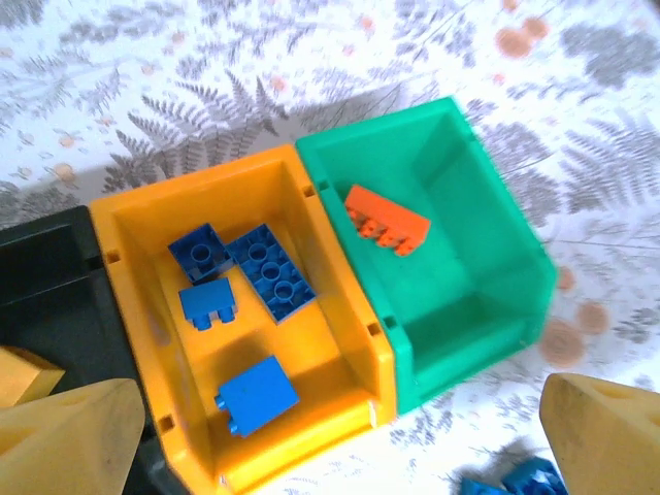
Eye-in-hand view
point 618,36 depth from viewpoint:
44.7 centimeters
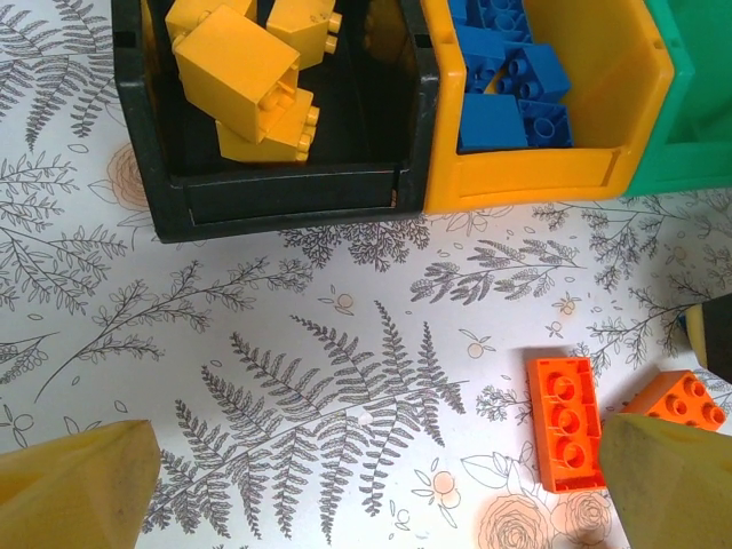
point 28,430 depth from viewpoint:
18.2 centimeters
